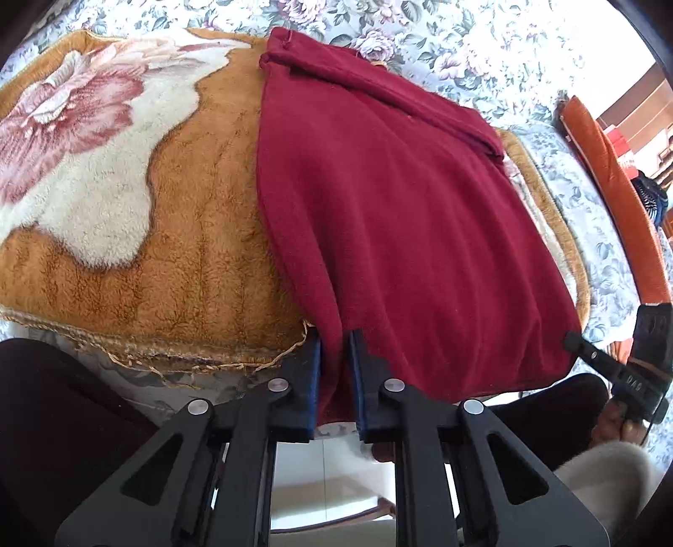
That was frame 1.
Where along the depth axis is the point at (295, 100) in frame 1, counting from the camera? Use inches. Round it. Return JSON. {"result_in": 7}
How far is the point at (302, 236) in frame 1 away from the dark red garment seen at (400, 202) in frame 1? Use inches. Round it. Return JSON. {"result_in": 3}
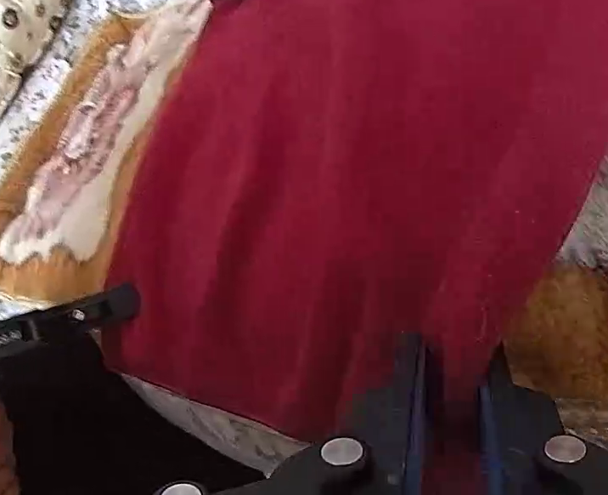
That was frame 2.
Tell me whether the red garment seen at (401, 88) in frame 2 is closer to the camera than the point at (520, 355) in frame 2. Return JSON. {"result": false}
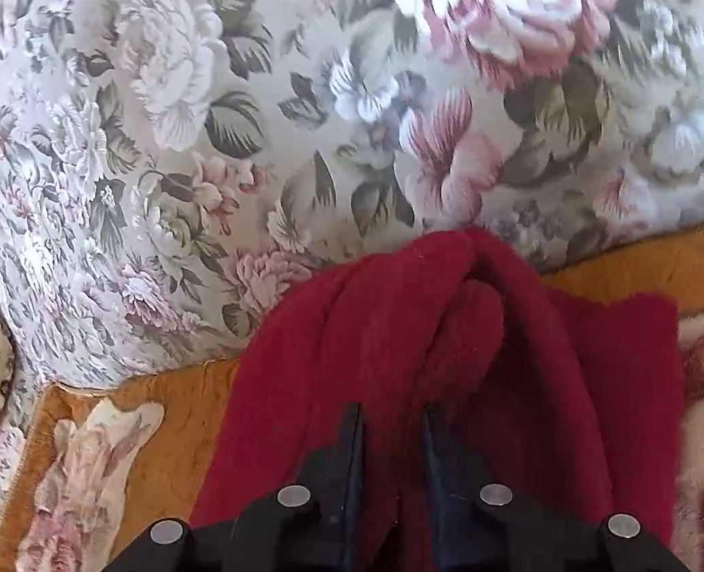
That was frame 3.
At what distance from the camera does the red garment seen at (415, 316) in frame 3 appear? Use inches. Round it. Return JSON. {"result_in": 5}
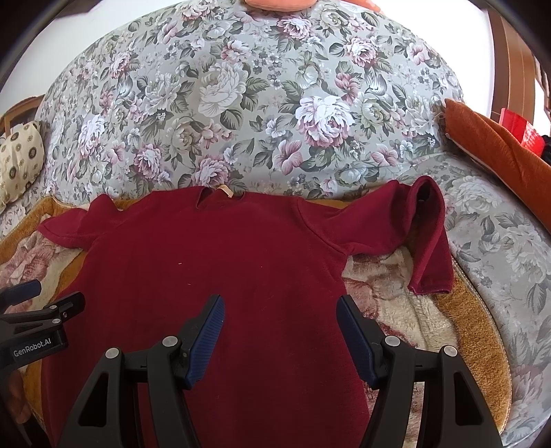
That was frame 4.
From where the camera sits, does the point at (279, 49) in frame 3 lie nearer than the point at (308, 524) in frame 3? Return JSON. {"result": false}
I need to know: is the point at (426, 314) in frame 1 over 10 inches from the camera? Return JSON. {"result": false}
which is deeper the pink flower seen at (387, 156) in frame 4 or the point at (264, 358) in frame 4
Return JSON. {"result": "pink flower seen at (387, 156) in frame 4"}
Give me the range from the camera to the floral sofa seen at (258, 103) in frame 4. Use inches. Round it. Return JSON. {"result_in": 14}
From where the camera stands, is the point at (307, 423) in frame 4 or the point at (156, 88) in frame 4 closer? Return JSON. {"result": "point at (307, 423) in frame 4"}
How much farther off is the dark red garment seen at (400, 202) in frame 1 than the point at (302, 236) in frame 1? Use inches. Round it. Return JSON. {"result_in": 2}
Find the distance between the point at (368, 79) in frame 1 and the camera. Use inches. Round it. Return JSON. {"result_in": 10}
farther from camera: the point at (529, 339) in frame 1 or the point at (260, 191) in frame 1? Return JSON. {"result": "point at (529, 339) in frame 1"}
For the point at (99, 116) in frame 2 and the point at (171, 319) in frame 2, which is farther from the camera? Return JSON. {"result": "point at (99, 116) in frame 2"}
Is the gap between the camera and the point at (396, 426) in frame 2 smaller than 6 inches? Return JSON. {"result": true}
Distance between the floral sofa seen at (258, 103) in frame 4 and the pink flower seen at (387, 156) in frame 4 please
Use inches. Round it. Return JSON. {"result_in": 11}
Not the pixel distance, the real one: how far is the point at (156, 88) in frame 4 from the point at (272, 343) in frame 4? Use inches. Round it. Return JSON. {"result_in": 22}
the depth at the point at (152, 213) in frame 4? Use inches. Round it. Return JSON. {"result_in": 13}
